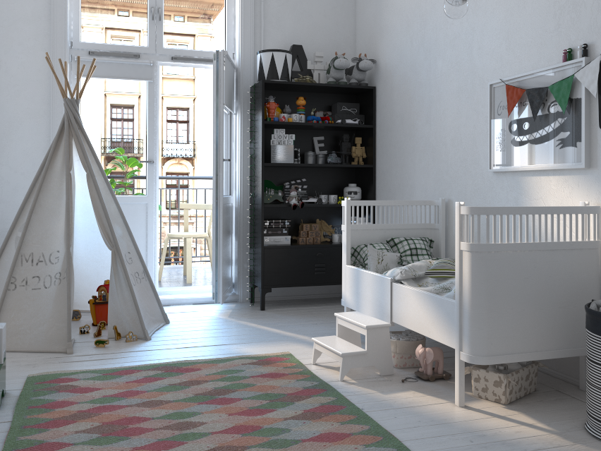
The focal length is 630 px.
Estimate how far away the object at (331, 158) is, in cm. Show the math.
Endpoints: (311, 153), (348, 153)
Physical size ≈ 28.8 cm
Apparent size = 348 − 311 = 37 px
Depth = focal length × physical size / apparent size = 630 × 28.8 / 37 = 490.4 cm
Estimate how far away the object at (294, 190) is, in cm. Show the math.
Endpoints: (298, 179), (298, 206)
Physical size ≈ 20.6 cm
Apparent size = 206 − 179 = 27 px
Depth = focal length × physical size / apparent size = 630 × 20.6 / 27 = 480.7 cm
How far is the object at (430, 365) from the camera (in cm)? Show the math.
Endpoints: (432, 347), (432, 381)
Physical size ≈ 16.0 cm
Apparent size = 381 − 347 = 34 px
Depth = focal length × physical size / apparent size = 630 × 16.0 / 34 = 296.5 cm
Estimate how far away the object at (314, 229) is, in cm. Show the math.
Endpoints: (299, 225), (334, 232)
Physical size ≈ 28.4 cm
Apparent size = √((334 − 299)² + (232 − 225)²) = 36 px
Depth = focal length × physical size / apparent size = 630 × 28.4 / 36 = 497.0 cm
